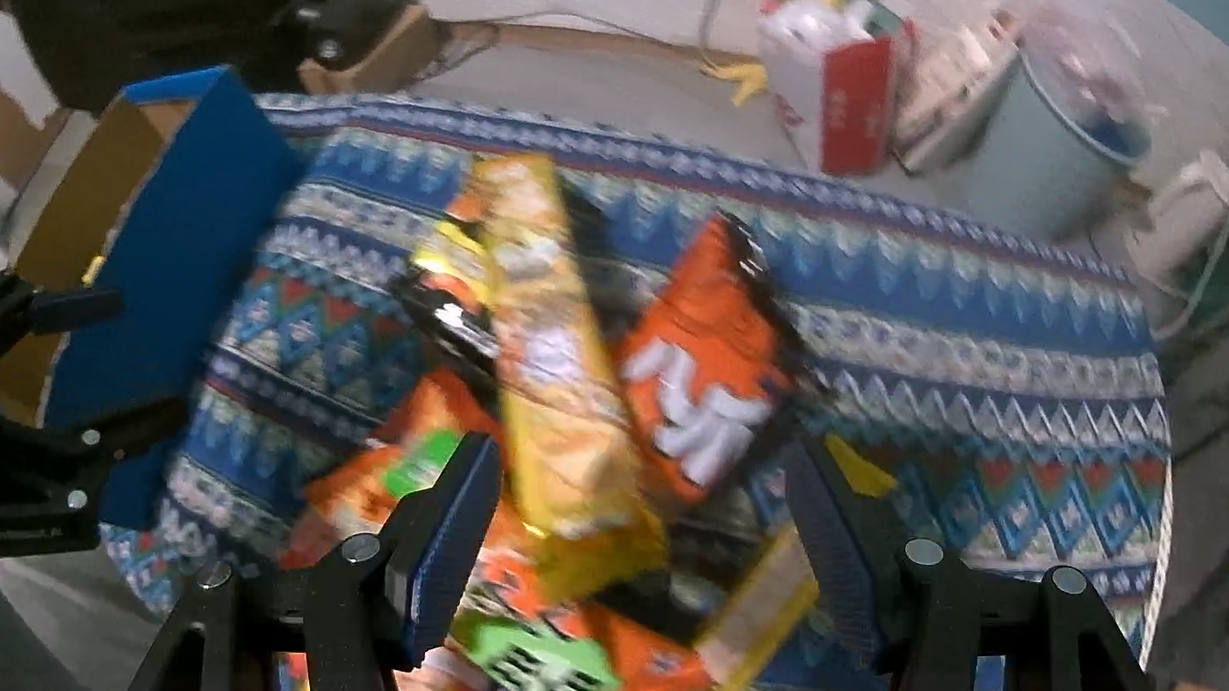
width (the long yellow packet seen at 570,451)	42 millimeters
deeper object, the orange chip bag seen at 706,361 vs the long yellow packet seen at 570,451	the orange chip bag
